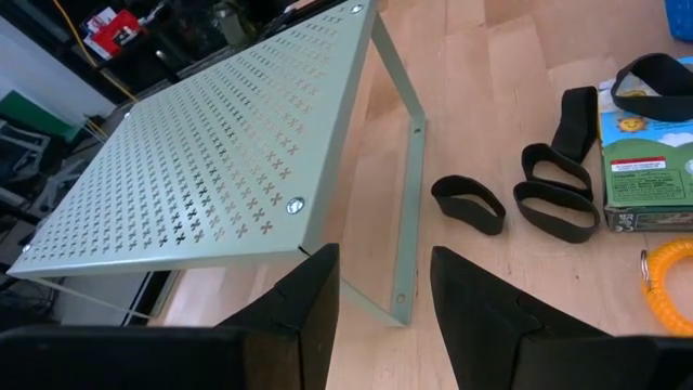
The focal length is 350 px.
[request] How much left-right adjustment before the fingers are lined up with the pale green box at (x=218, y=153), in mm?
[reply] 99 left
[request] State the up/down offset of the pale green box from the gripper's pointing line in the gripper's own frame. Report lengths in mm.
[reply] 4 up
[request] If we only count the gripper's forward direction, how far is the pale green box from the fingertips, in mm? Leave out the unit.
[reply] 135
